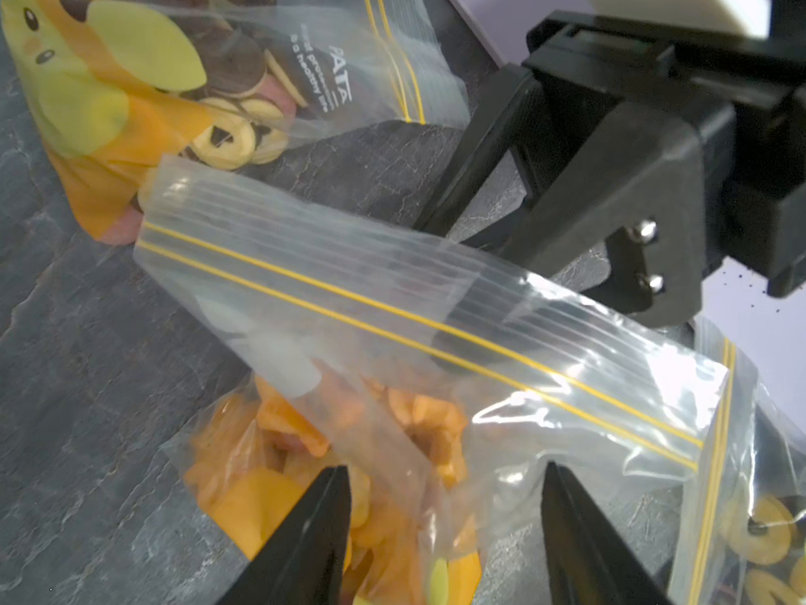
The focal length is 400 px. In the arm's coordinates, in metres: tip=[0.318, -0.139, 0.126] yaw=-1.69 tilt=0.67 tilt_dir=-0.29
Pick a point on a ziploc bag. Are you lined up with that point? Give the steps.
Ziploc bag: at (783, 561)
Spot straight below the gripper: (412, 414)
Gap right in the image ≈ 0.158 m
Gap up in the image ≈ -0.054 m
Image right, in the arm's axes = (cos(yaw), sin(yaw)) = (cos(-1.69), sin(-1.69)) = (-0.119, -0.993)
Image up, in the arm's axes = (-sin(yaw), cos(yaw)) = (0.993, -0.119)
Move = gap right × image right + gap up × image up = 0.158 × (-0.119, -0.993) + (-0.054) × (0.993, -0.119) = (-0.072, -0.150) m
New position = tip + move = (0.318, -0.139) + (-0.072, -0.150) = (0.246, -0.289) m
Distance to move = √((-0.072)² + (-0.150)²) = 0.166 m
Lined up (within 0.02 m)? 0.166 ≥ 0.02, so no
